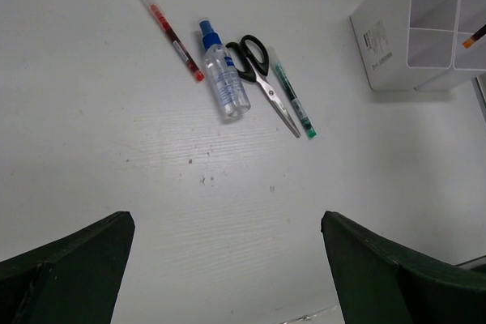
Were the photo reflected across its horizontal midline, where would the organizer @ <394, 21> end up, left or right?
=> right
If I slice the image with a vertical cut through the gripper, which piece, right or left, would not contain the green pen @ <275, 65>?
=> left
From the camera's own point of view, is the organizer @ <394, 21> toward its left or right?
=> right
